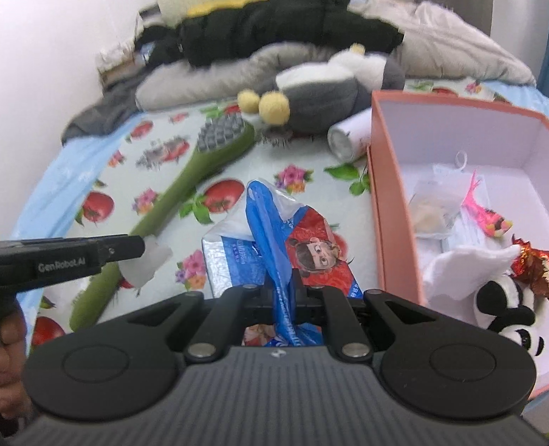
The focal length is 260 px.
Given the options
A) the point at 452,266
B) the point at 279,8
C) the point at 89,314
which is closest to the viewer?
the point at 452,266

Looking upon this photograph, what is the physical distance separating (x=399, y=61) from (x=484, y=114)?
0.338 m

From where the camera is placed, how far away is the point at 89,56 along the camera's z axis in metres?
1.187

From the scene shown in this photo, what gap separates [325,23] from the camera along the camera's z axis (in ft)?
1.480

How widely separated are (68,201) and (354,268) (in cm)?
59.6

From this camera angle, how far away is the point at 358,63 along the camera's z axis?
386 mm

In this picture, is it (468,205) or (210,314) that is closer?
(210,314)

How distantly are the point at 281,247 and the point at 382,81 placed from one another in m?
0.394

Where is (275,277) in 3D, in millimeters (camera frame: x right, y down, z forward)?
(0, 29, 137)

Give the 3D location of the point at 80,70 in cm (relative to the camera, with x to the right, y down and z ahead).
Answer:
(-129.9, -99.1, 115.8)

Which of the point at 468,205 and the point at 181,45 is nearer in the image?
the point at 468,205

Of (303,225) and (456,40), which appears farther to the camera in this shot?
(456,40)

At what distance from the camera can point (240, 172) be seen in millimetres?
413

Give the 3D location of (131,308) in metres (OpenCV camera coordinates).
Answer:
(-0.186, 0.112, 0.292)

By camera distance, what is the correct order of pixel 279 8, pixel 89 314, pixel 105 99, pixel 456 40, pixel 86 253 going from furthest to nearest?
pixel 105 99
pixel 456 40
pixel 279 8
pixel 89 314
pixel 86 253

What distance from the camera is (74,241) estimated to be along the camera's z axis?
11.4 cm

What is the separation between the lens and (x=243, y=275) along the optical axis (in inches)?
7.04

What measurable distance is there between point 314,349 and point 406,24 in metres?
0.988

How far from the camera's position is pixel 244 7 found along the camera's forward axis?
1.946ft

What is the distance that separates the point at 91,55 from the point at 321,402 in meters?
2.089

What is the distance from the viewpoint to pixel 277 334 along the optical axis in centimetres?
11.9

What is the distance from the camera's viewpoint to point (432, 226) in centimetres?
27.3

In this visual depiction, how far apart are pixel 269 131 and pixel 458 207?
1.149 ft
